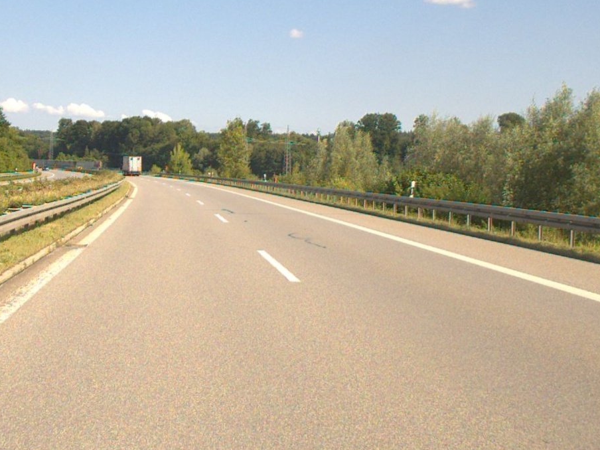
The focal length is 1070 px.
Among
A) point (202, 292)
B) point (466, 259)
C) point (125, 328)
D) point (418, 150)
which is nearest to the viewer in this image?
point (125, 328)

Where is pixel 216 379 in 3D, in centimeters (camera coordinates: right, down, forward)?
(-63, 110, 803)

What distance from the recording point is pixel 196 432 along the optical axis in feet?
21.1

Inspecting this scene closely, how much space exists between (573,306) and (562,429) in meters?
6.32

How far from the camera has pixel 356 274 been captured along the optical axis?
16646 mm

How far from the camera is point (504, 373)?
8625 mm

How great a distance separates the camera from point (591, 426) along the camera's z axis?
6.83 meters

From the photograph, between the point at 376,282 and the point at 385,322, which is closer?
the point at 385,322

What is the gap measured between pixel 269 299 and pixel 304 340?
3.33m

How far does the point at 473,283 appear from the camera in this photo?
15391 mm

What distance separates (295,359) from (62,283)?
6.45 m

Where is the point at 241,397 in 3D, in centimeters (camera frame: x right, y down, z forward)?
(-40, 113, 744)

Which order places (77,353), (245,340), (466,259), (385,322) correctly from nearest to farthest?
(77,353)
(245,340)
(385,322)
(466,259)

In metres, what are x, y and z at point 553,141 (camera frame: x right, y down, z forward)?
(9.70, -3.11, 42.28)

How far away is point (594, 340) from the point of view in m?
10.3

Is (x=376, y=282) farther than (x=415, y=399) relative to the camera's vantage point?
Yes

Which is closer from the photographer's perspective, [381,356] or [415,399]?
[415,399]

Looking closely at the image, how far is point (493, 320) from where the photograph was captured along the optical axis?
1149 centimetres

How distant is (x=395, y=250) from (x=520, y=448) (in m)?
15.5

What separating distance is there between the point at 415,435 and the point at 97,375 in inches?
104

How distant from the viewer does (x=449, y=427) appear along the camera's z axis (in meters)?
6.71

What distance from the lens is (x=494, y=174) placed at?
4293cm

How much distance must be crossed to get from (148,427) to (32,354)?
9.00 ft
